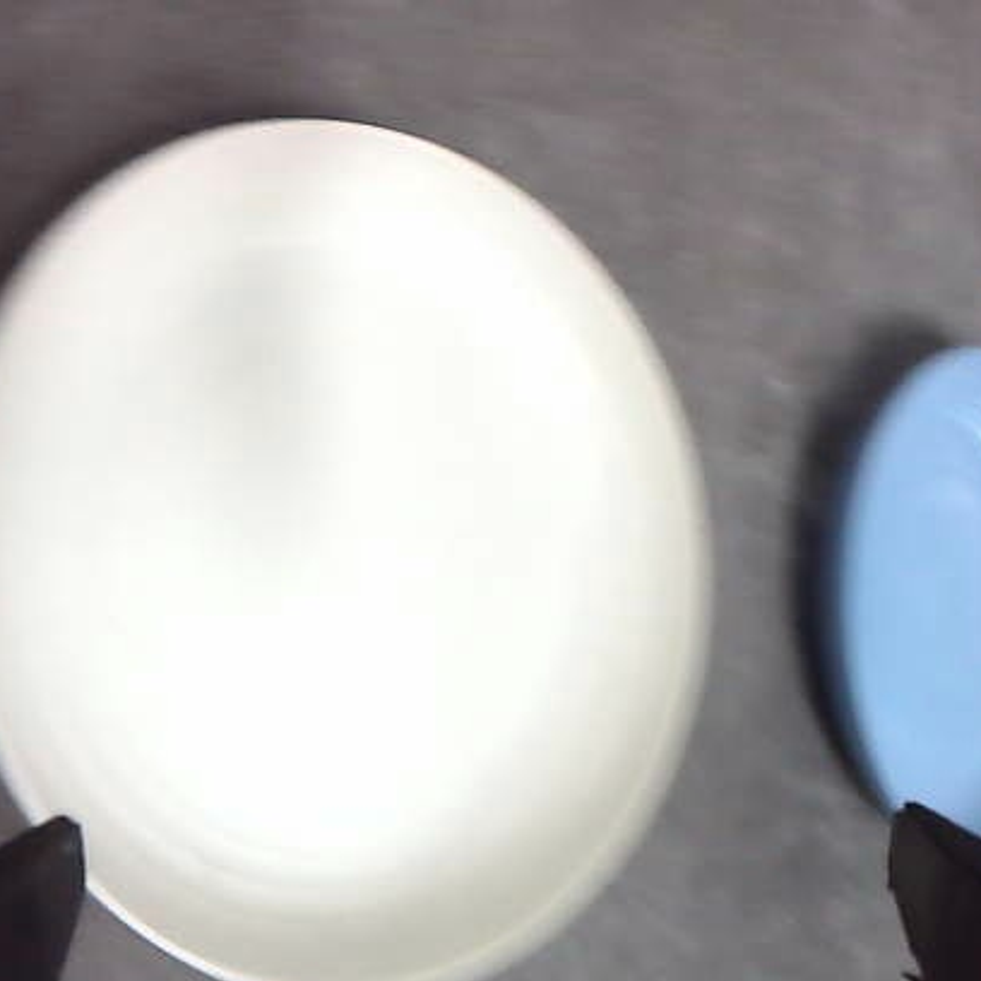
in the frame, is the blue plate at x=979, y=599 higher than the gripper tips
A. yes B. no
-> A
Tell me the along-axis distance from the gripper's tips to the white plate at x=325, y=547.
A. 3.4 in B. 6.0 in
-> B
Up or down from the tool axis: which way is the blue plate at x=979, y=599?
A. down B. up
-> A
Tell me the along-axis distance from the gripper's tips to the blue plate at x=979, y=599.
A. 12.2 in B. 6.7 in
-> A
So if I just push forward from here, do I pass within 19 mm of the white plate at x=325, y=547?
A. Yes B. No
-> B
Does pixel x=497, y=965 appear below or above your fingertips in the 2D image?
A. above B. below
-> B
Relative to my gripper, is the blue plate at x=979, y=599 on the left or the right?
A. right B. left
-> A
